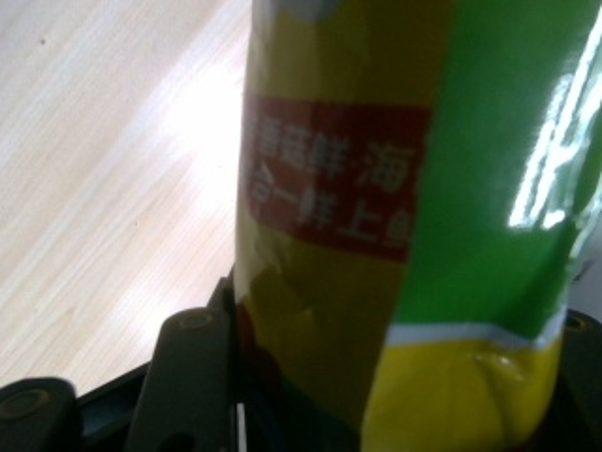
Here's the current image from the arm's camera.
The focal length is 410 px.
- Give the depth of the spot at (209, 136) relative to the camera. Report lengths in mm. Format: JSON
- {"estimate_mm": 309}
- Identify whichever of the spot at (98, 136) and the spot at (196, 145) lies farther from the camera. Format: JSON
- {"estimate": "spot at (196, 145)"}
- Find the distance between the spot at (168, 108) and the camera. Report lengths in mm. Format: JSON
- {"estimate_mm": 261}
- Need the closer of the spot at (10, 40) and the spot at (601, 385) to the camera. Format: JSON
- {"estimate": "spot at (601, 385)"}
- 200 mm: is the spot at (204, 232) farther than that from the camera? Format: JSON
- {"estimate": true}
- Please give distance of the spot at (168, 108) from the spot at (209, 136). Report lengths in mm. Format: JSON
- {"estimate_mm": 51}
